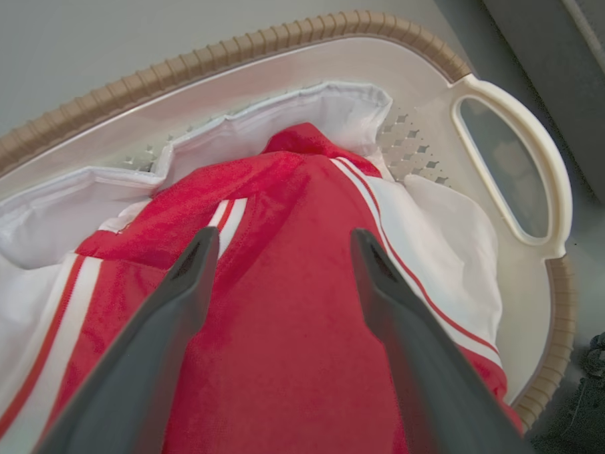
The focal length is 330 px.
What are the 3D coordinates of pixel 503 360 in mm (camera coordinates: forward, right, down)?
(208, 123, 81)

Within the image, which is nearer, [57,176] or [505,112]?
[57,176]

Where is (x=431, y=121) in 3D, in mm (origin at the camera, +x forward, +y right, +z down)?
(219, 85, -70)

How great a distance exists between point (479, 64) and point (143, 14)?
390 mm

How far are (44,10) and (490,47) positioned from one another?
19.43 inches

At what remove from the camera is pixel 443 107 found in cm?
20.9

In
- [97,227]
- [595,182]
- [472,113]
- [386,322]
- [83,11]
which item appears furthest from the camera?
[595,182]

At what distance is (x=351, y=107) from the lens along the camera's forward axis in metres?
0.229

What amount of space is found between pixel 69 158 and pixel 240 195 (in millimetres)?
88

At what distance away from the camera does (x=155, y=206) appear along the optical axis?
179mm

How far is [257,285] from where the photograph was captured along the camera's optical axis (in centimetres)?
16.8

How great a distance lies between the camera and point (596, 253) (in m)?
0.447

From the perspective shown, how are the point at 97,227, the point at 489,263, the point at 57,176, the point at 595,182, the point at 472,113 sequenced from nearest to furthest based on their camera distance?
the point at 57,176
the point at 97,227
the point at 472,113
the point at 489,263
the point at 595,182

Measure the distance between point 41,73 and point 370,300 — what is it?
0.326 meters

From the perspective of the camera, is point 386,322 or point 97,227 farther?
point 97,227

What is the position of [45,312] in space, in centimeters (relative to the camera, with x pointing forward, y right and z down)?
(12.9, -10.8, 3.6)

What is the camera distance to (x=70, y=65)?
26.0 cm

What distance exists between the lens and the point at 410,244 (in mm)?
226

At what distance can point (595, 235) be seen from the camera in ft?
1.475

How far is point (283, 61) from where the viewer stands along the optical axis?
174 mm

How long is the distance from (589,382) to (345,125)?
1.298 ft

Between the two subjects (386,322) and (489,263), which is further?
(489,263)

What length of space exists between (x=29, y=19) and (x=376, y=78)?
11.75 inches
